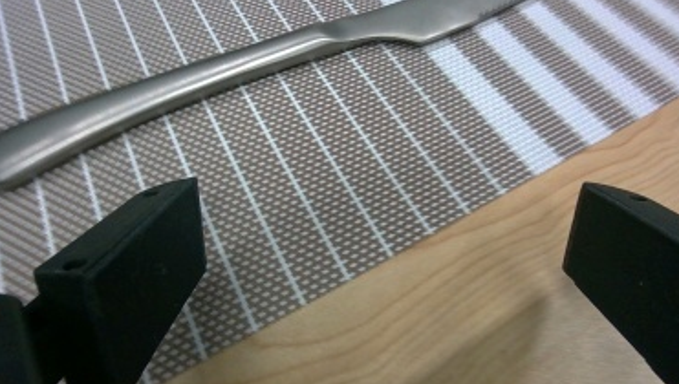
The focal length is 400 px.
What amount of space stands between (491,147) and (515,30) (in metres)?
0.055

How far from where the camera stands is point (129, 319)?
65 mm

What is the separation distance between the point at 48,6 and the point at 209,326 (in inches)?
5.28

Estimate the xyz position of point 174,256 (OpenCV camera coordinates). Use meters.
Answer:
(-0.032, 0.013, 0.078)

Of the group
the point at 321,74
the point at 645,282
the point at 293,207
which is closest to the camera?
the point at 645,282

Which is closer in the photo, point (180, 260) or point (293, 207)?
point (180, 260)

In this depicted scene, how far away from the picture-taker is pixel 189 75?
123 mm

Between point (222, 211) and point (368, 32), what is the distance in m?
0.078

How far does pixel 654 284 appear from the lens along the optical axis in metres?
0.067

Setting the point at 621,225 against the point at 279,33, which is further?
the point at 279,33

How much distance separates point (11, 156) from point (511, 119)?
0.146m

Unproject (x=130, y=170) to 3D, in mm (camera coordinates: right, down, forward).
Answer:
(-60, -6, 115)

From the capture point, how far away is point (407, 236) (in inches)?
4.23

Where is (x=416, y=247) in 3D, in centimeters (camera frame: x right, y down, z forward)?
(2.1, 1.5, 10.6)

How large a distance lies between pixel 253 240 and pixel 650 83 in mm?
144

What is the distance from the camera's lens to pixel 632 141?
4.86 inches

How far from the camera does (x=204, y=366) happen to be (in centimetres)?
9.3

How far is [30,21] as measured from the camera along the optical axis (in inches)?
5.55

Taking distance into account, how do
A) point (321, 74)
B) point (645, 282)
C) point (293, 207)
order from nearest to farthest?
point (645, 282) < point (293, 207) < point (321, 74)

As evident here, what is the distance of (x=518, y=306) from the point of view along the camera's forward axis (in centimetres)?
10.0

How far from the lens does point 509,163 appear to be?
0.119 metres

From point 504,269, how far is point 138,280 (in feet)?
0.281

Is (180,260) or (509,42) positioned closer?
(180,260)
